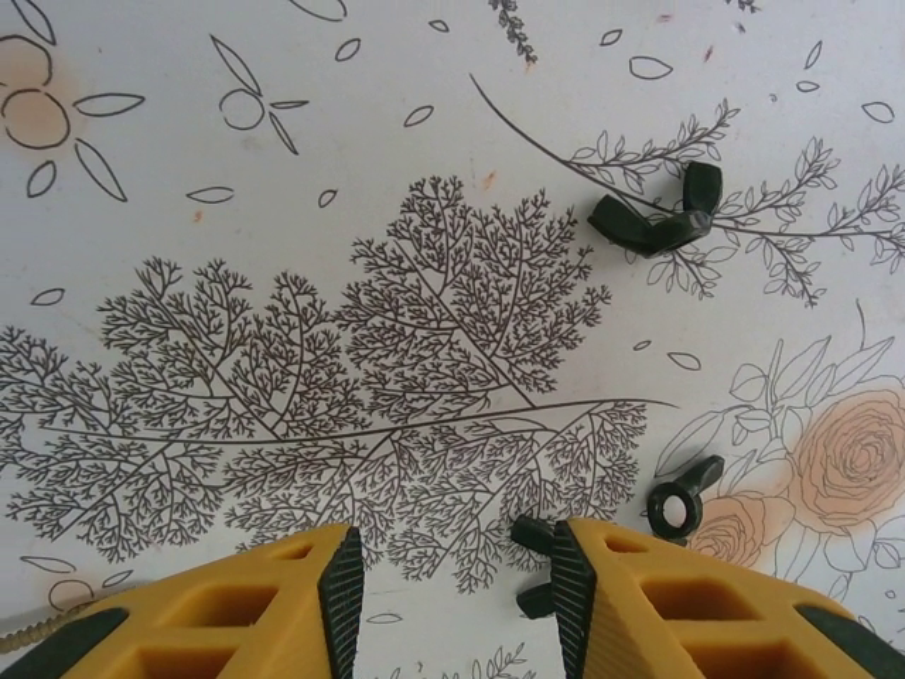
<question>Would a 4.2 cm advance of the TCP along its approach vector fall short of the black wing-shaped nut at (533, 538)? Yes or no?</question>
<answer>no</answer>
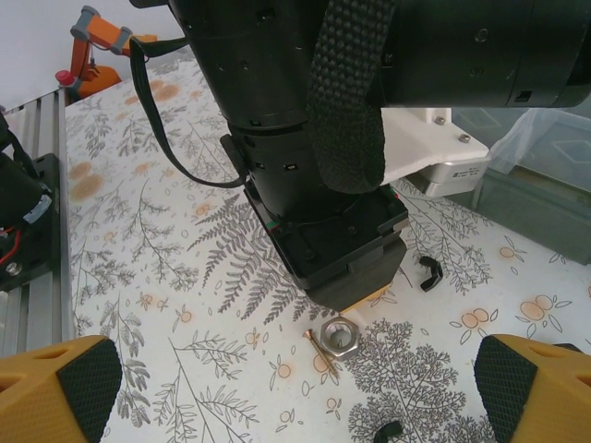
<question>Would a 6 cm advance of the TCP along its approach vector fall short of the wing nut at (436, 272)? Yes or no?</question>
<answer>yes</answer>
